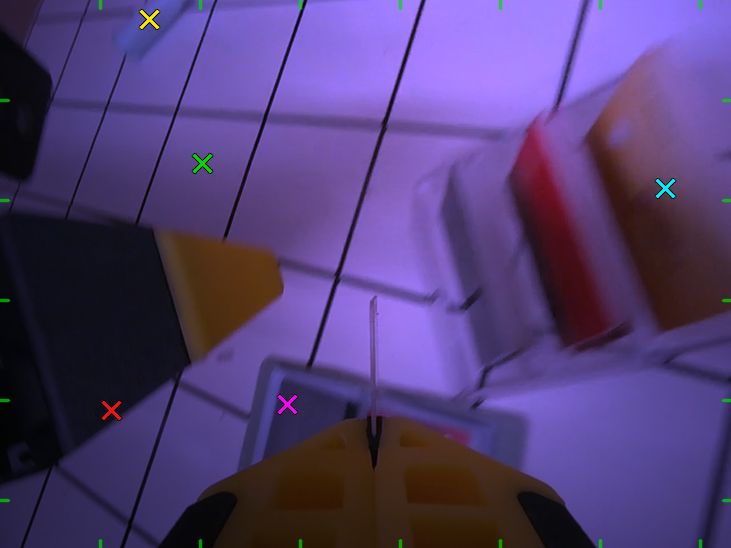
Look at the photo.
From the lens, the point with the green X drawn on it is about 34.9 cm away.
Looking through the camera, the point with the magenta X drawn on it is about 27.0 cm away.
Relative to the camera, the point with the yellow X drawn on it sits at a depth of 39.0 cm.
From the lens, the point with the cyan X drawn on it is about 14.9 cm away.
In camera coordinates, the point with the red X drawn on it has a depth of 10.7 cm.
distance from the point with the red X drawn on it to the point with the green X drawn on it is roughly 27.9 cm
